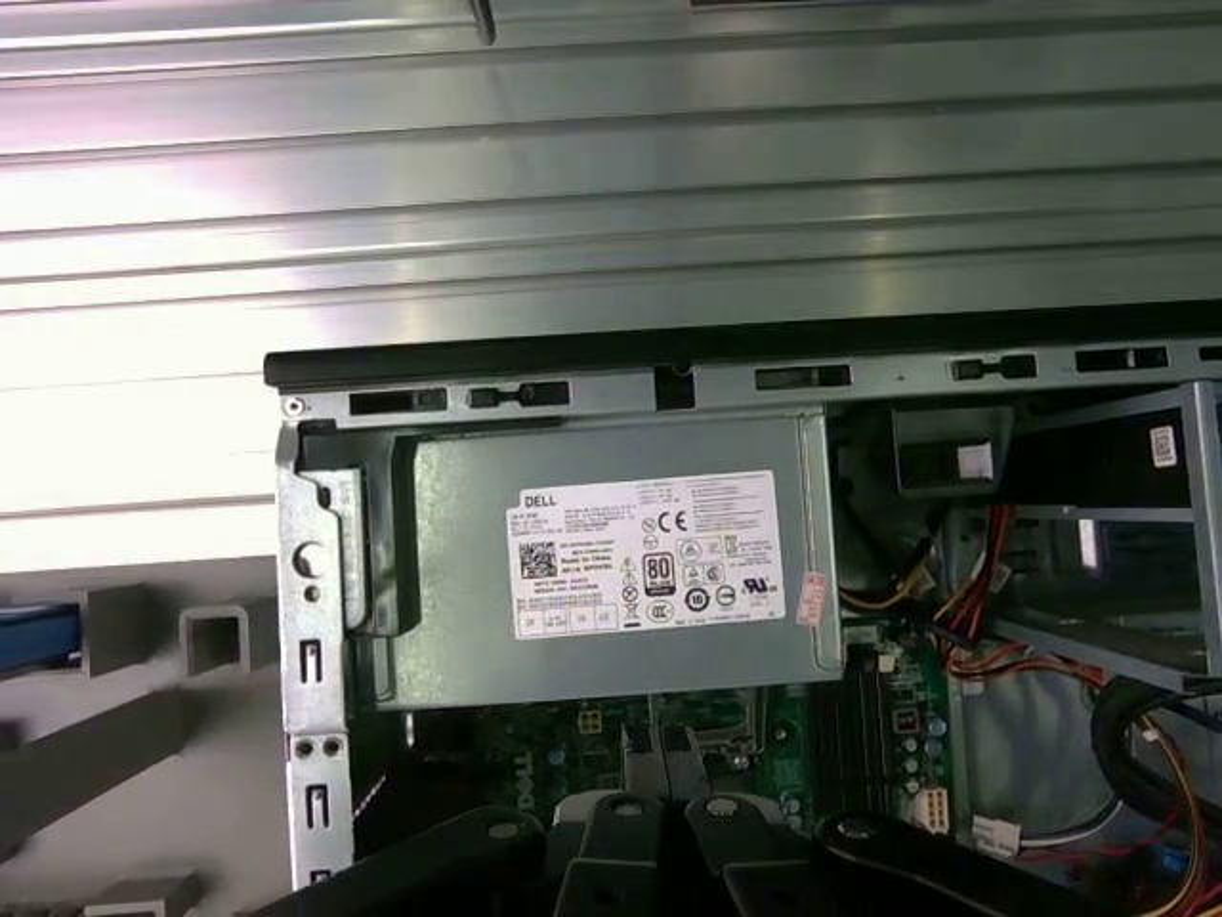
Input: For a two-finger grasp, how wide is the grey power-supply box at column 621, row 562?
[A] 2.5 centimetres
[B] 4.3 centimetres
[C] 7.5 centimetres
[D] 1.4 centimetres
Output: C
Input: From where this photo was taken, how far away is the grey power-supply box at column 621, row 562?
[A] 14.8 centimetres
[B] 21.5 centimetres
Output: B
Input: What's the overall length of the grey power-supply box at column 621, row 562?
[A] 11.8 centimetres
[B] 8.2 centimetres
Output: A
